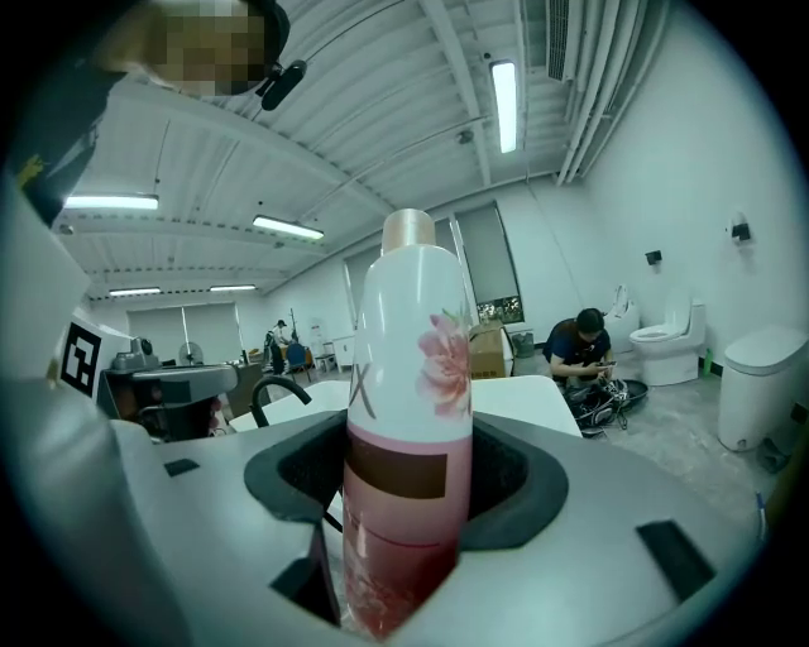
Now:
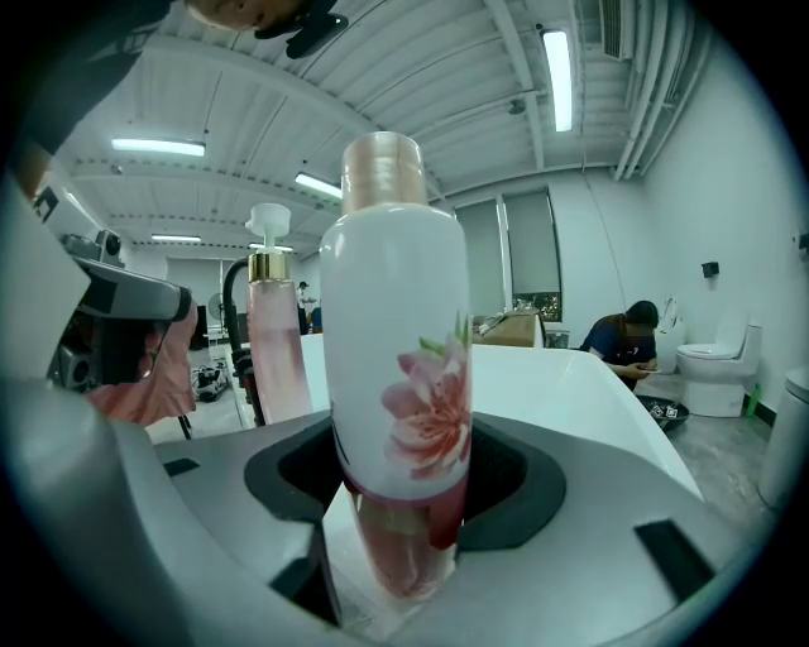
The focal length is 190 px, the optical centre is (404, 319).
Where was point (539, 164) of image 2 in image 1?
[486, 181]
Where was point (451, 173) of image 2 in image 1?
[405, 199]
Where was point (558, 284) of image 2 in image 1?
[515, 289]
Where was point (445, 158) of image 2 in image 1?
[398, 186]
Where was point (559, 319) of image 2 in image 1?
[522, 319]
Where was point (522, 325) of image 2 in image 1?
[491, 339]
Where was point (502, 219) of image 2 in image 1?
[456, 235]
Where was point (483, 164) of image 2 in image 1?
[434, 187]
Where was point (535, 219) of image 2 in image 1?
[486, 232]
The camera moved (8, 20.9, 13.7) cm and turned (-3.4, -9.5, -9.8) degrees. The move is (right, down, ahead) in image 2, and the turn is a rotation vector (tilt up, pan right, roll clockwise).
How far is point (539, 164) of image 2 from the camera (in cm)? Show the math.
Same point in image 1: (486, 181)
Lens distortion: too large to triangulate
Depth ~ 189.6 cm
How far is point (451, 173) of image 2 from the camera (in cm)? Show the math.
Same point in image 1: (405, 199)
Lens distortion: too large to triangulate
Depth ~ 262.6 cm
